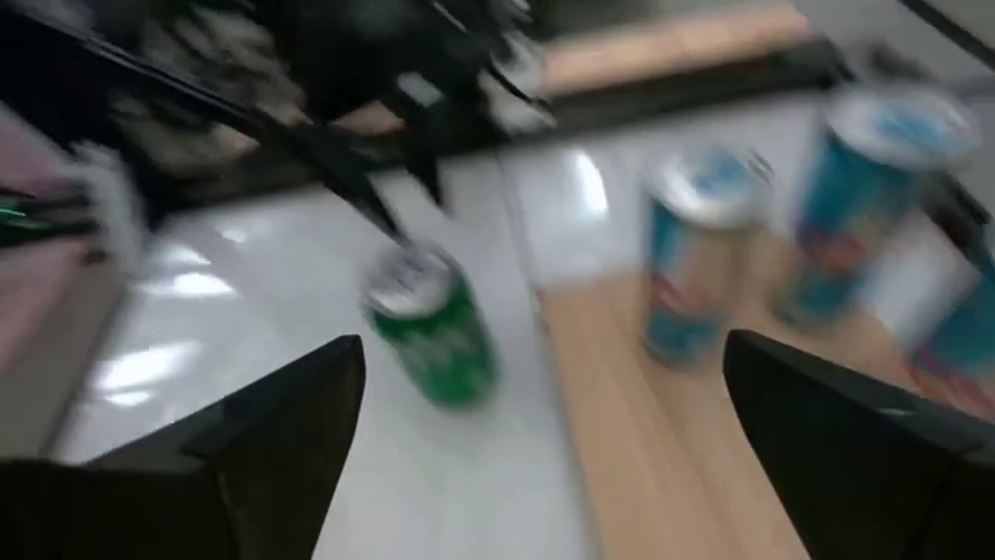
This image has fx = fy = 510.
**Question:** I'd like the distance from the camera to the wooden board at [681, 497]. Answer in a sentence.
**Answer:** Relative to the camera, the wooden board at [681, 497] sits at a depth of 0.265 metres.

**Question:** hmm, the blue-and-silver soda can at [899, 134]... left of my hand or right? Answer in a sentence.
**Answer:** The lateral correction needed for the blue-and-silver soda can at [899, 134] is to the right.

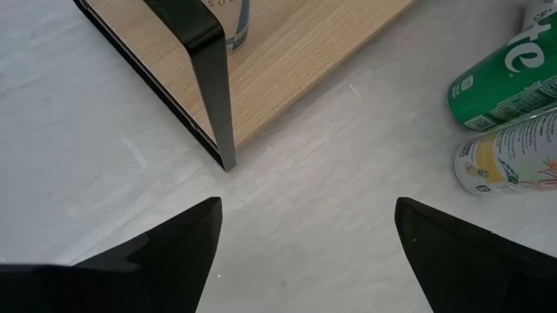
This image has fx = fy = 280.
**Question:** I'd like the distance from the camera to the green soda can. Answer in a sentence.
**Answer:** Relative to the camera, the green soda can sits at a depth of 0.224 metres.

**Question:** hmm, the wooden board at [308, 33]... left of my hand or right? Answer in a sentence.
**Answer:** The lateral correction needed for the wooden board is to the right.

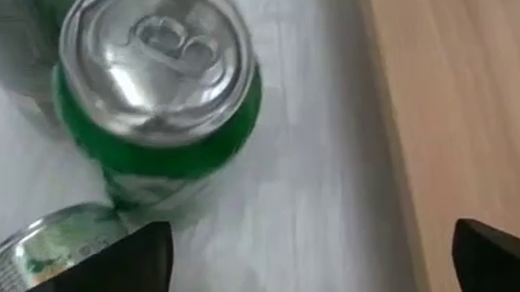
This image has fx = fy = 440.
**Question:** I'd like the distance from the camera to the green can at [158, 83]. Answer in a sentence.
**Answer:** Relative to the camera, the green can at [158, 83] sits at a depth of 0.117 metres.

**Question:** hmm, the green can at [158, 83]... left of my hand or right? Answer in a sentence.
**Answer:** The lateral correction needed for the green can at [158, 83] is to the left.

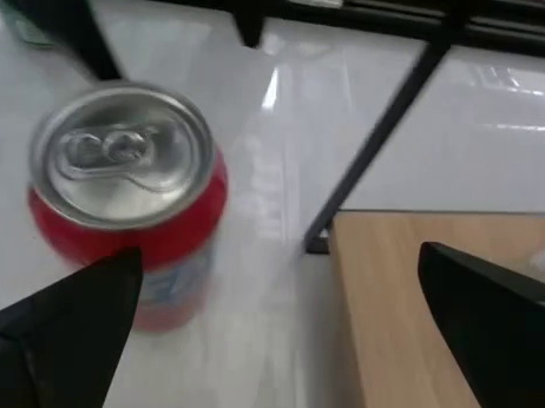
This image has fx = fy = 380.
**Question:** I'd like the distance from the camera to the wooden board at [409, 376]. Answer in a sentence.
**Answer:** Relative to the camera, the wooden board at [409, 376] sits at a depth of 0.164 metres.

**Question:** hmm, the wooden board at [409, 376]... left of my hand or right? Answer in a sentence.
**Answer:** The lateral correction needed for the wooden board at [409, 376] is to the right.

